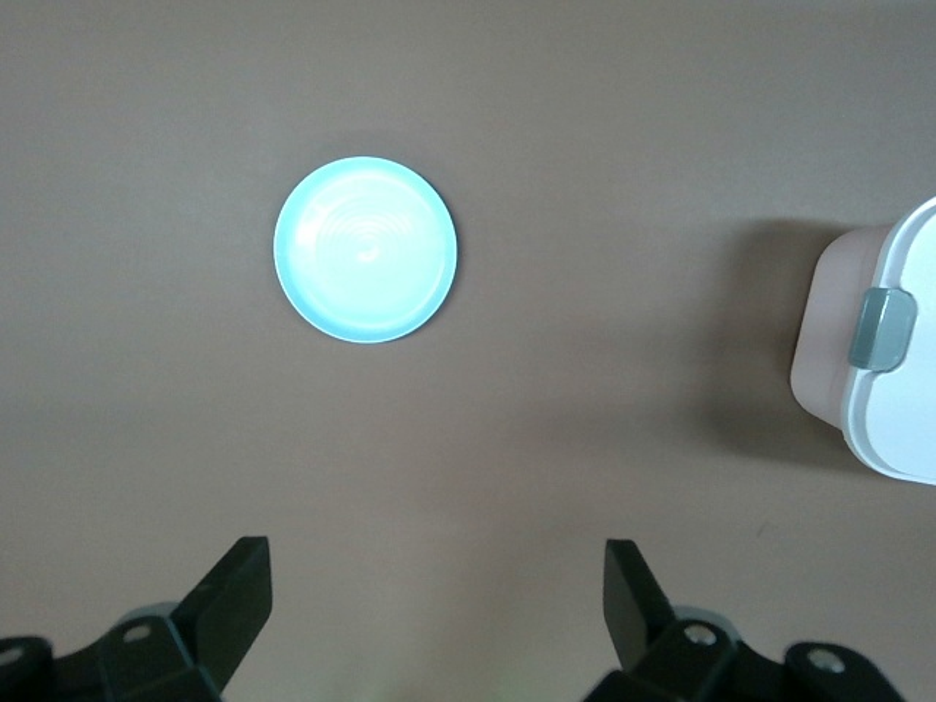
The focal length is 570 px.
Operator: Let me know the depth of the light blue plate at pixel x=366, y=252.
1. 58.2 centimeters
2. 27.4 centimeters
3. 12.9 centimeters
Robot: 1. 58.2 centimeters
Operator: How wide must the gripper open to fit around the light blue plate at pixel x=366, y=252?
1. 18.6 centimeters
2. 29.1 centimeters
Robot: 1. 18.6 centimeters
